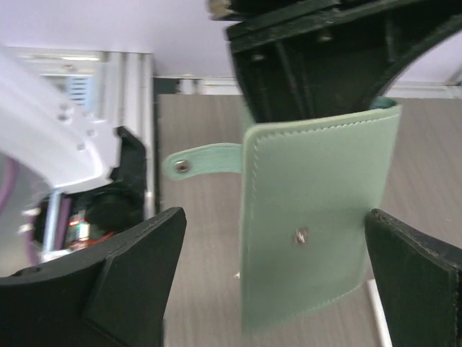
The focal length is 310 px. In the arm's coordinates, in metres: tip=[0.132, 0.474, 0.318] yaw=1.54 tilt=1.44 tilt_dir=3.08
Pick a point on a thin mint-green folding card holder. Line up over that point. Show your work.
Thin mint-green folding card holder: pixel (312, 169)
Spot straight below the gripper: (221, 313)
Error right in the image ≈ 0.006 m
Error up in the image ≈ -0.002 m
Image right, in the arm's axes = (cos(yaw), sin(yaw)) = (cos(1.54), sin(1.54)) = (0.031, 1.000)
Image up, in the arm's axes = (-sin(yaw), cos(yaw)) = (-1.000, 0.031)
Move = error right × image right + error up × image up = 0.006 × (0.031, 1.000) + (-0.002) × (-1.000, 0.031) = (0.002, 0.006) m
Goal = tip + move = (0.132, 0.474) + (0.002, 0.006) = (0.134, 0.480) m
Distance to move = √(0.002² + 0.006²) = 0.006 m
Lined up already (within 0.02 m)? 0.006 < 0.02, so yes
